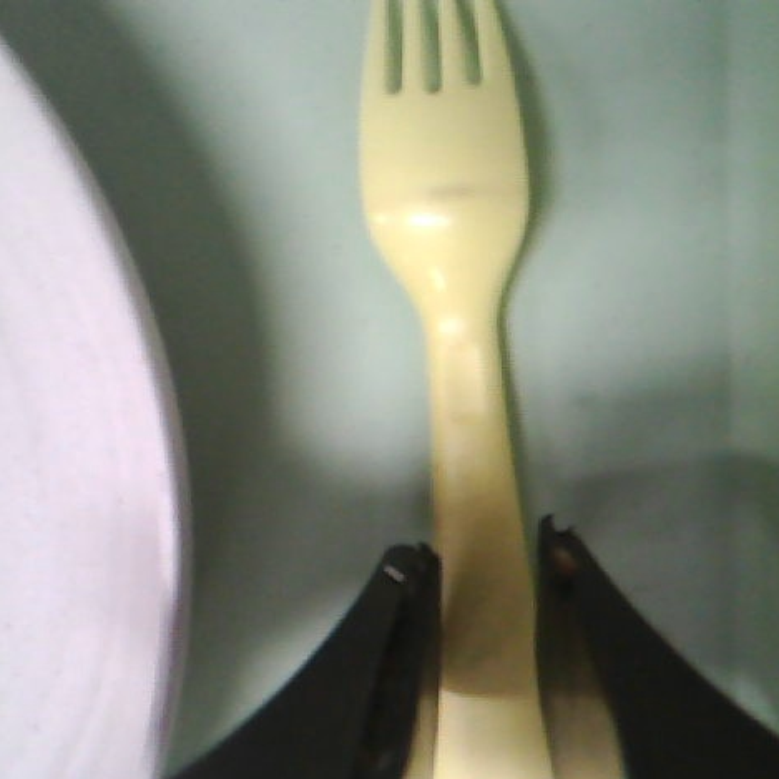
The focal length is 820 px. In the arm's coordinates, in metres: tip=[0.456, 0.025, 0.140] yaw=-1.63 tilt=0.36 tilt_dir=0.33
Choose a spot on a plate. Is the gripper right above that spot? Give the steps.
Plate: pixel (63, 485)
Where the gripper would land: (500, 582)
Offset right in the picture ≈ -0.076 m
Offset up in the picture ≈ 0.015 m
Picture right, in the arm's axes = (cos(yaw), sin(yaw)) = (cos(-1.63), sin(-1.63)) = (-0.059, -0.998)
Picture up, in the arm's axes = (-sin(yaw), cos(yaw)) = (0.998, -0.059)
Move = offset right × picture right + offset up × picture up = -0.076 × (-0.059, -0.998) + 0.015 × (0.998, -0.059) = (0.019, 0.075) m
Goal = tip + move = (0.456, 0.025) + (0.019, 0.075) = (0.475, 0.100) m
Length of the move = √(0.019² + 0.075²) = 0.077 m
Lined up (within 0.02 m)? 0.077 ≥ 0.02, so no
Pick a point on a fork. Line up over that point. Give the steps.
Fork: pixel (444, 156)
Where the gripper would land: (500, 582)
Offset right in the picture ≈ -0.007 m
Offset up in the picture ≈ 0.066 m
Picture right, in the arm's axes = (cos(yaw), sin(yaw)) = (cos(-1.63), sin(-1.63)) = (-0.059, -0.998)
Picture up, in the arm's axes = (-sin(yaw), cos(yaw)) = (0.998, -0.059)
Move = offset right × picture right + offset up × picture up = -0.007 × (-0.059, -0.998) + 0.066 × (0.998, -0.059) = (0.066, 0.003) m
Goal = tip + move = (0.456, 0.025) + (0.066, 0.003) = (0.522, 0.028) m
Length of the move = √(0.066² + 0.003²) = 0.066 m
Already lined up (within 0.02 m)? 0.066 ≥ 0.02, so no
